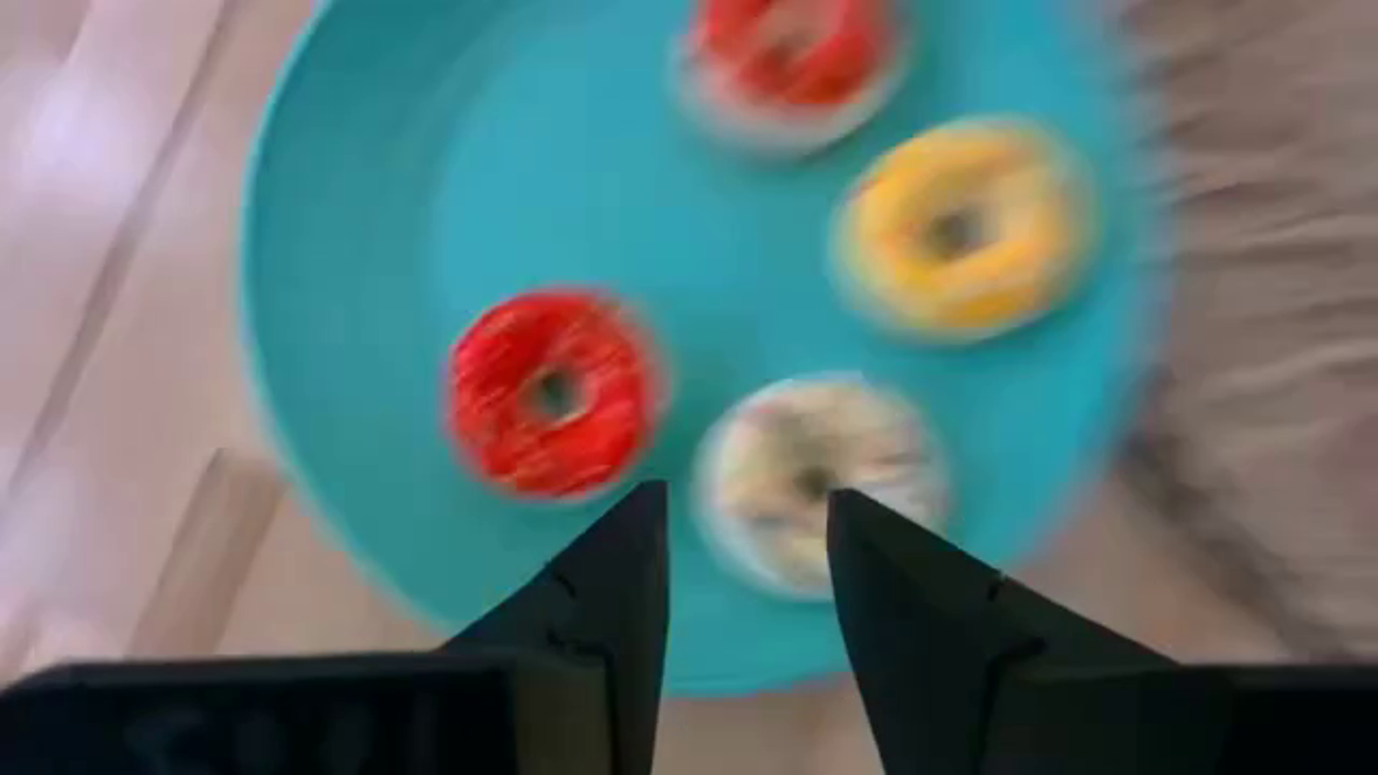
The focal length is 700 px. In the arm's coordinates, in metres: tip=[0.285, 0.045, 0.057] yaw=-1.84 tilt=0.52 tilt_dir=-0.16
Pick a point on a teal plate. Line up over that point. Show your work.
Teal plate: at (388, 175)
Going straight down, the gripper lands at: (755, 515)
Gap right in the image ≈ -0.085 m
Gap up in the image ≈ 0.080 m
Image right, in the arm's axes = (cos(yaw), sin(yaw)) = (cos(-1.84), sin(-1.84)) = (-0.266, -0.964)
Image up, in the arm's axes = (-sin(yaw), cos(yaw)) = (0.964, -0.266)
Move = gap right × image right + gap up × image up = -0.085 × (-0.266, -0.964) + 0.080 × (0.964, -0.266) = (0.100, 0.061) m
New position = tip + move = (0.285, 0.045) + (0.100, 0.061) = (0.385, 0.106) m
Distance to move = √(0.100² + 0.061²) = 0.117 m
Already lined up (within 0.02 m)? 0.117 ≥ 0.02, so no
